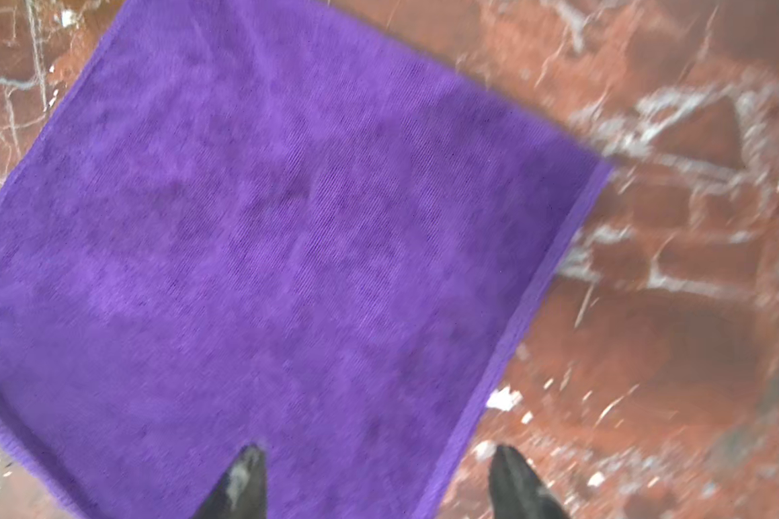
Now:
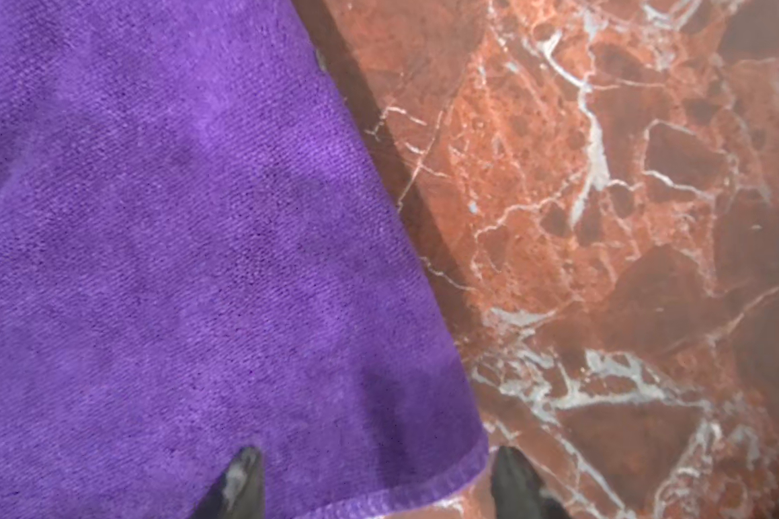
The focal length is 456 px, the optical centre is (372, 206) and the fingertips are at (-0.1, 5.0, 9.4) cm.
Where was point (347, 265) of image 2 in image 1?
[481, 126]
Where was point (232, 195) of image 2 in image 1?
[411, 130]
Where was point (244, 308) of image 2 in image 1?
[444, 180]
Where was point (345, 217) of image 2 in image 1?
[467, 104]
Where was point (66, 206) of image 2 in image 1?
[340, 185]
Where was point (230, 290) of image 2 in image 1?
[433, 174]
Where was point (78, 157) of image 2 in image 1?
[336, 159]
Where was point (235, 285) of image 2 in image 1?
[434, 171]
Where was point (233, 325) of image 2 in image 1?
[443, 192]
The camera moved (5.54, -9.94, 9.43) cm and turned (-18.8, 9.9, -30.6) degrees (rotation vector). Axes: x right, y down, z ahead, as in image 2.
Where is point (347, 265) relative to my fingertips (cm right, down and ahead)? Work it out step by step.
Same point in image 1: (481, 126)
Lens distortion: small
Without the rotation = (481, 126) rotated by (18.8, -9.9, 30.6) degrees = (477, 23)
Disparity in y = 23 - 265 = -242 px
Pixels from centre = 23 - 206 = -183 px
Depth = (focal length * move down - pixels from centre * move ahead) / disparity = (456 * (-9.94) - (-183) * 9.43) / (-242) = (-4532.64 - (-1725.69)) / (-242) = -2806.95 / (-242) = 11.6 cm
Right of the camera = (x - centre x) * depth / focal length = (347 - 372) * 11.6 / 456 = -0.6 cm
Down from the camera = (y - centre y) * depth / focal length = (265 - 206) * 11.6 / 456 = 1.5 cm
From the fingertips = (right, down, depth) - fingertips = (-0.6, 1.5, 11.6) - (-0.1, 5.0, 9.4) = (-0.5, -3.5, 2.2) cm
If I closed now, would that point be between the fingertips? no
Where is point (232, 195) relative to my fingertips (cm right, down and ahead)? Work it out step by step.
Same point in image 1: (411, 130)
Lens distortion: small
Without the rotation = (411, 130) rotated by (18.8, -9.9, 30.6) degrees = (414, -17)
Disparity in y = -17 - 195 = -212 px
Pixels from centre = -17 - 206 = -223 px
Depth = (focal length * move down - pixels from centre * move ahead) / disparity = (456 * (-9.94) - (-223) * 9.43) / (-212) = (-4532.64 - (-2102.89)) / (-212) = -2429.75 / (-212) = 11.5 cm
Right of the camera = (x - centre x) * depth / focal length = (232 - 372) * 11.5 / 456 = -3.5 cm
Down from the camera = (y - centre y) * depth / focal length = (195 - 206) * 11.5 / 456 = -0.3 cm
From the fingertips = (right, down, depth) - fingertips = (-3.5, -0.3, 11.5) - (-0.1, 5.0, 9.4) = (-3.4, -5.3, 2.1) cm
If I closed now, would that point be between the fingertips? no
